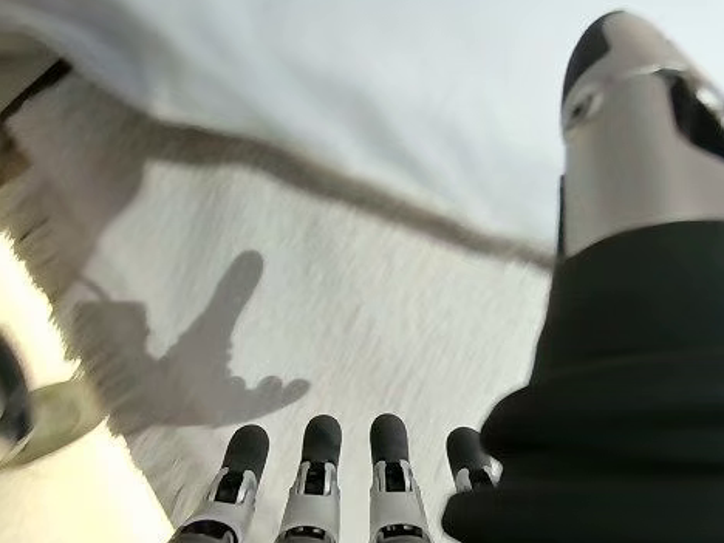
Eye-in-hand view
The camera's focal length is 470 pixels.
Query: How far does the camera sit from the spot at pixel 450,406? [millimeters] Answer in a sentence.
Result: The depth of the spot at pixel 450,406 is 249 mm.
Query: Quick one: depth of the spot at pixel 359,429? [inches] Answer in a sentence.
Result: Seen from the camera, the spot at pixel 359,429 lies at a depth of 10.0 in.
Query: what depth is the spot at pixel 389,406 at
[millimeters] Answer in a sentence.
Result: In this image, the depth of the spot at pixel 389,406 is roughly 253 mm.
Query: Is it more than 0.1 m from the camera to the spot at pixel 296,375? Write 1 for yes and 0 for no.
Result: 1
